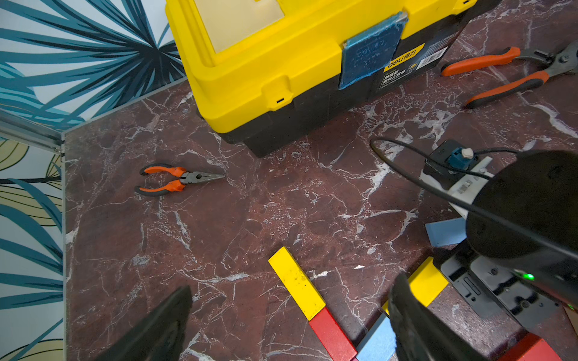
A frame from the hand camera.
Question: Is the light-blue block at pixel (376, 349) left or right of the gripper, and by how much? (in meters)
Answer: right 0.107 m

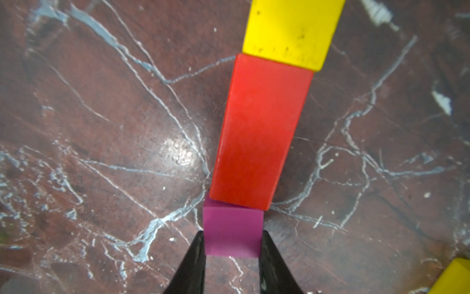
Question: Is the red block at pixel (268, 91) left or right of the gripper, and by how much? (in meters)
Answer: right 0.013 m

